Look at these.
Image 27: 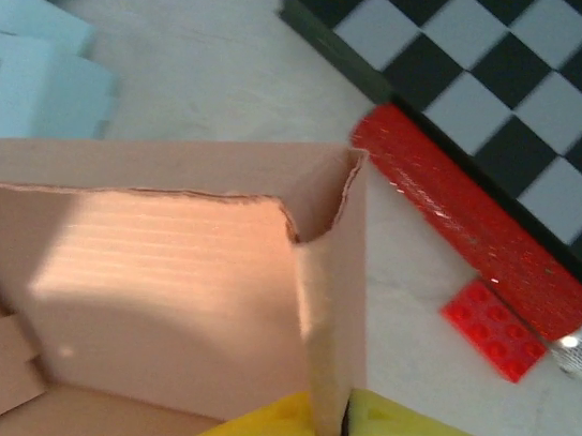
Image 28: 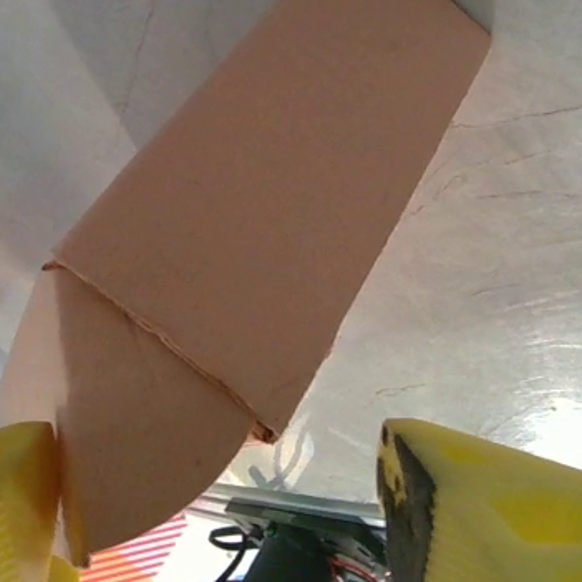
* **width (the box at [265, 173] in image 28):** 4.3 cm
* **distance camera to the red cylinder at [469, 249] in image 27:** 26.3 cm
